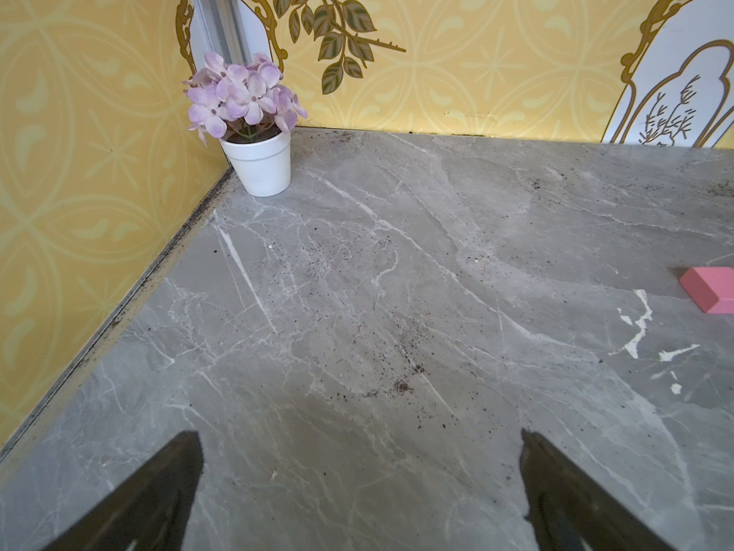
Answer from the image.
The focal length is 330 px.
Q1. How far away from the viewer does the surface at (152,397) sit?
1) 106 mm
2) 717 mm
3) 200 mm
4) 379 mm
A1. 3

Q2. At what distance from the camera does the surface at (639,246) appear?
1) 277 mm
2) 493 mm
A2. 1

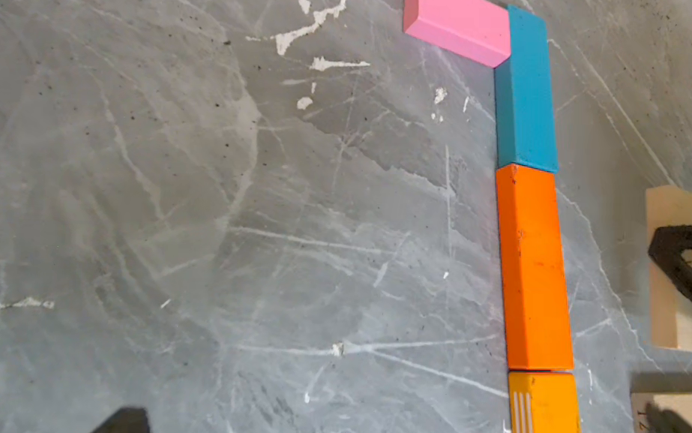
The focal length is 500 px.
Q3. How far away from the viewer does the surface at (154,393) sit?
1) 95 mm
2) 173 mm
A3. 2

Q4. At what distance from the camera does the surface at (471,179) appear?
1) 247 mm
2) 136 mm
A4. 1

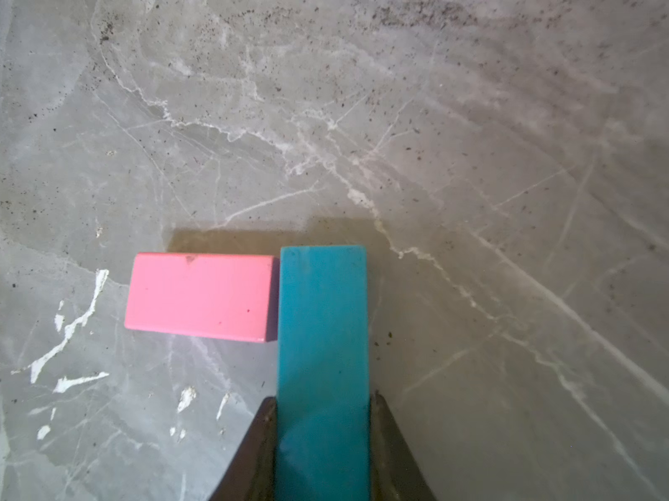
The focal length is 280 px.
Q5. How far away from the viewer does the surface at (60,259) sit?
1) 68 mm
2) 250 mm
3) 131 mm
A5. 3

Q6. At what distance from the camera does the surface at (330,189) appear?
1) 69 mm
2) 113 mm
3) 42 mm
A6. 2

